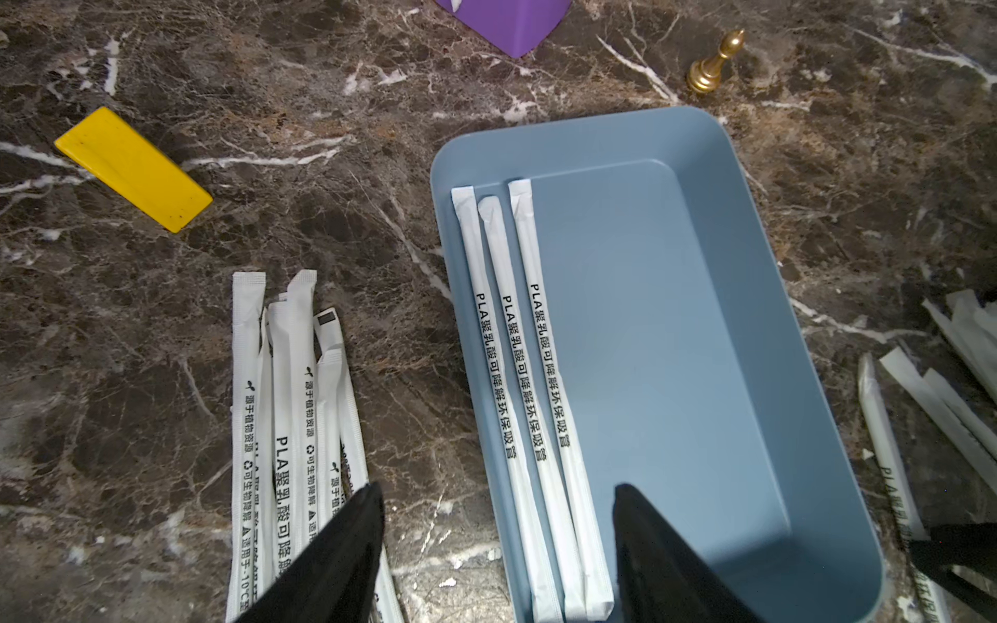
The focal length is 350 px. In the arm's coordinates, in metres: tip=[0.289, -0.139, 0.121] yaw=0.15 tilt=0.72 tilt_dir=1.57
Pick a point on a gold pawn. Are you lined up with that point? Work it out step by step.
Gold pawn: pixel (713, 64)
Going straight down, the gripper lands at: (465, 445)
Error right in the image ≈ 0.178 m
Error up in the image ≈ 0.246 m
Image right, in the arm's axes = (cos(yaw), sin(yaw)) = (cos(0.15), sin(0.15)) = (0.989, 0.149)
Image up, in the arm's axes = (-sin(yaw), cos(yaw)) = (-0.149, 0.989)
Move = error right · image right + error up · image up = 0.178 · (0.989, 0.149) + 0.246 · (-0.149, 0.989) = (0.139, 0.270) m
New position = tip + move = (0.289, -0.139) + (0.139, 0.270) = (0.428, 0.131) m
Distance to move = √(0.139² + 0.270²) = 0.304 m
Lined up (within 0.02 m)? 0.304 ≥ 0.02, so no
